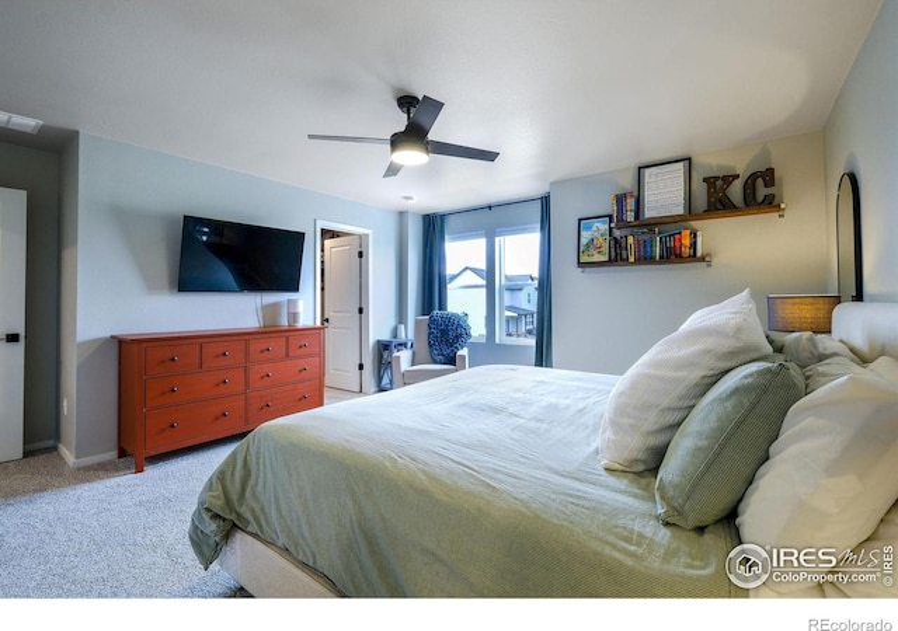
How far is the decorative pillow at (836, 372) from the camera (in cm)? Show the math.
Edge pixels: (805, 389), (864, 366)
Real size: about 17.3 cm
Size in the image = sqrt((864 - 805)^2 + (389 - 366)^2) = 63 px
Focal length: about 390 px
Distance = focal length * real size / size in the image = 390 * 17.3 / 63 = 107.1 cm
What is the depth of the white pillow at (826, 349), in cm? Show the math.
Edge pixels: (779, 346), (862, 364)
Real size: about 30.4 cm
Size in the image = sqrt((862 - 779)^2 + (364 - 346)^2) = 85 px
Distance = focal length * real size / size in the image = 390 * 30.4 / 85 = 139.5 cm
